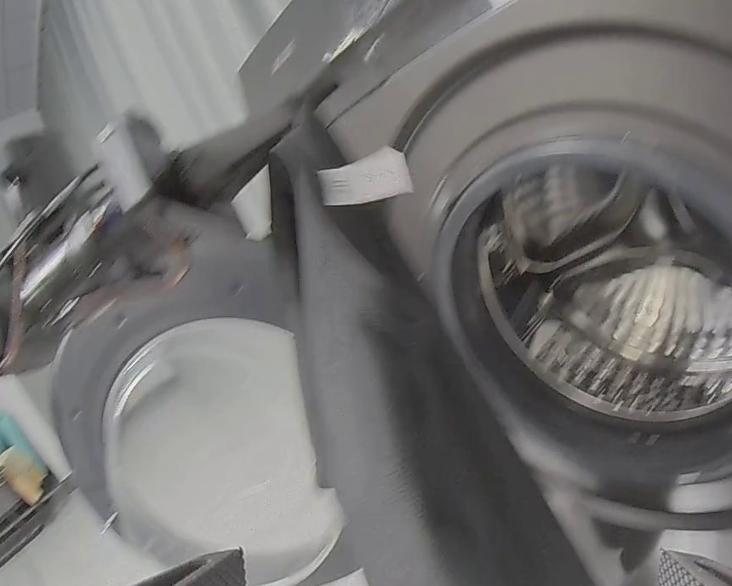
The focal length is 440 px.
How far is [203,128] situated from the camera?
63.06 inches

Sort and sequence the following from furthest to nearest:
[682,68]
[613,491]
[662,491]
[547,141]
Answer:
[613,491] > [662,491] > [547,141] > [682,68]

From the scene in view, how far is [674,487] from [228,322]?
18.17 inches

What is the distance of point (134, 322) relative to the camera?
43.9 cm

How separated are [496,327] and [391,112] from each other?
0.26m

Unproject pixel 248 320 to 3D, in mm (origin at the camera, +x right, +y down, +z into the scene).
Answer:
(-118, 27, 445)

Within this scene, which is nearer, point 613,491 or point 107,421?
point 613,491

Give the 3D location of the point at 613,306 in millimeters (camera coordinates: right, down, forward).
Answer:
(373, 16, 605)

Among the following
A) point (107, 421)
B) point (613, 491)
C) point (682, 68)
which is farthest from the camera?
point (107, 421)

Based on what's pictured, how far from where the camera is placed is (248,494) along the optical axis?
0.49 meters

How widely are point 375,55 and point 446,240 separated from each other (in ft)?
0.55

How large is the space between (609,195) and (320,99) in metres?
0.39

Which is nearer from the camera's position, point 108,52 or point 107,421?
point 107,421

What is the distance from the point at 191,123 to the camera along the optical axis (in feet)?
5.41

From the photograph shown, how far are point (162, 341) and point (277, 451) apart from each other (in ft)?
0.56

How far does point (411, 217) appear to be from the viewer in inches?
16.37

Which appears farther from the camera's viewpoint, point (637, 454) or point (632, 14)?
point (637, 454)

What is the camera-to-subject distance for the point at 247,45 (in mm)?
1220

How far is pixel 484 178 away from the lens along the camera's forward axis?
0.33m

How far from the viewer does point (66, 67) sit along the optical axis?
2.67 meters

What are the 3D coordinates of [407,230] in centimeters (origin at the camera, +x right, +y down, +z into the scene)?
(3.9, -6.1, 42.8)

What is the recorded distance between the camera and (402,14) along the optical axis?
0.976 feet

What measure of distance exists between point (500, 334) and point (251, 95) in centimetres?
39.0
